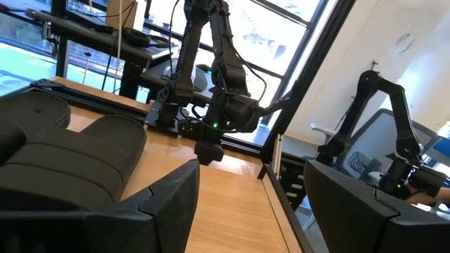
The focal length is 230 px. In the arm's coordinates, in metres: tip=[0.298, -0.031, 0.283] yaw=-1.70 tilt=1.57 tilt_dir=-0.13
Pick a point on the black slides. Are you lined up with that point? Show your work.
Black slides: pixel (64, 158)
Spot straight below the gripper: below the image
Gap right in the image ≈ -0.127 m
Gap up in the image ≈ 0.080 m
Image right, in the arm's axes = (cos(yaw), sin(yaw)) = (cos(-1.70), sin(-1.70)) = (-0.129, -0.992)
Image up, in the arm's axes = (-sin(yaw), cos(yaw)) = (0.992, -0.129)
Move = gap right × image right + gap up × image up = -0.127 × (-0.129, -0.992) + 0.080 × (0.992, -0.129) = (0.096, 0.116) m
Target = tip + move = (0.298, -0.031) + (0.096, 0.116) = (0.394, 0.085) m
Length of the move = √(0.096² + 0.116²) = 0.151 m
Lined up (within 0.02 m)? 0.151 ≥ 0.02, so no
